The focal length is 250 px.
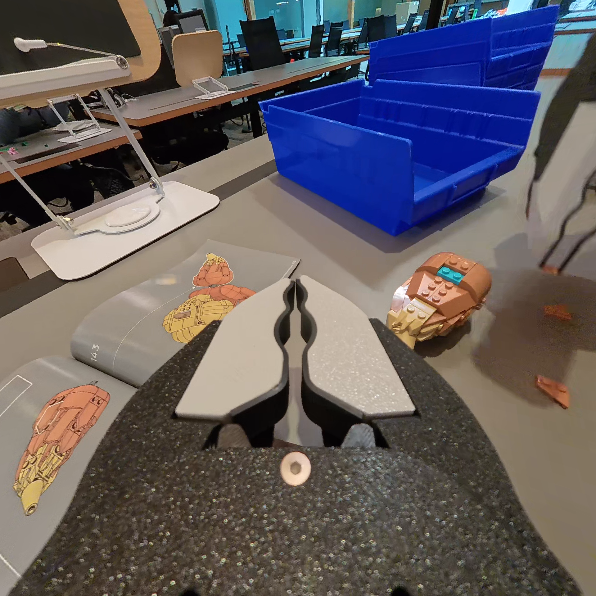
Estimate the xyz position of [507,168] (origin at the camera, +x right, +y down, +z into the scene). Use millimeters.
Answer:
(263, -162, 313)

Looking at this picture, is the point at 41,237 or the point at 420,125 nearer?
the point at 41,237

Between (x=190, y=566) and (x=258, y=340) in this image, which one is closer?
(x=190, y=566)

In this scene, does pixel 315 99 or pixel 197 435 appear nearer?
pixel 197 435

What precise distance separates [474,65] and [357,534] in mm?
676

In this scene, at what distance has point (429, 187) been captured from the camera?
257 mm

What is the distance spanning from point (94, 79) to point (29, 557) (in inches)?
17.30

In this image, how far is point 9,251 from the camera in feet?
1.11

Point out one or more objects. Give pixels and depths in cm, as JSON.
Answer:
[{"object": "white stand", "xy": [125, 222], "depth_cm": 34.3}, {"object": "model", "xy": [441, 296], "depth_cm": 17.1}, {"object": "open booklet", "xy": [129, 325], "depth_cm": 19.5}, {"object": "blue bin", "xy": [371, 161], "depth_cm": 25.3}, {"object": "grey table", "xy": [322, 232], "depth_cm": 30.9}]

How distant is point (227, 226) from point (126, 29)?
272mm

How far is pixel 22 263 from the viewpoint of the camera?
1.043 feet

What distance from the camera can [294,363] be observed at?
0.19 meters

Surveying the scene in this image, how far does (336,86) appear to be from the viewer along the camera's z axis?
421 mm

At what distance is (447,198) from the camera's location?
27.2 cm

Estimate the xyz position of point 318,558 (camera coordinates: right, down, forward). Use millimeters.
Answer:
(3, 41, 39)

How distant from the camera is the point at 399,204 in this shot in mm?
254

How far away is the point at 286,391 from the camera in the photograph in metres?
0.07

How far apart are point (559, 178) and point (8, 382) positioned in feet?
1.24
